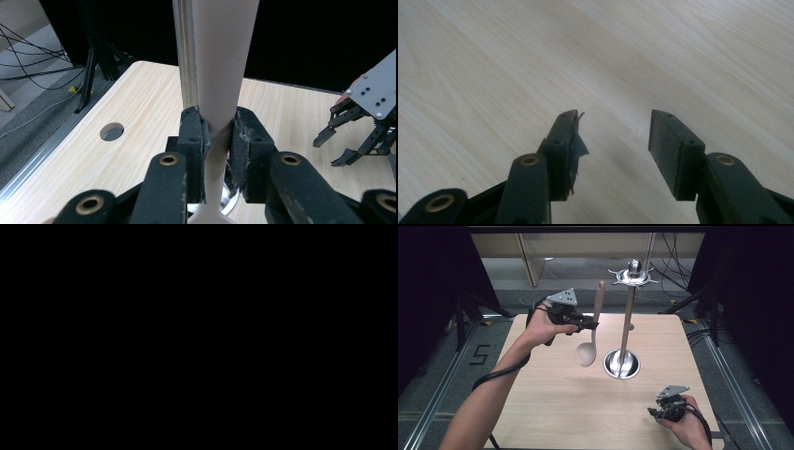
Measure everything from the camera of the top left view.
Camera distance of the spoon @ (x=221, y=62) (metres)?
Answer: Roughly 0.071 metres.
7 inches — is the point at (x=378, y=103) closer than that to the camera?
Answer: Nope.
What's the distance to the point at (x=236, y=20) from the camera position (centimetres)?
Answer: Roughly 6.1 centimetres.
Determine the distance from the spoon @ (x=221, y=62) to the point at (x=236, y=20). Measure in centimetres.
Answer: Roughly 1.4 centimetres.
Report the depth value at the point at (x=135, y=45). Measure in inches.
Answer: Roughly 53.4 inches.
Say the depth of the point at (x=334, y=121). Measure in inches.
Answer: Roughly 14.3 inches.
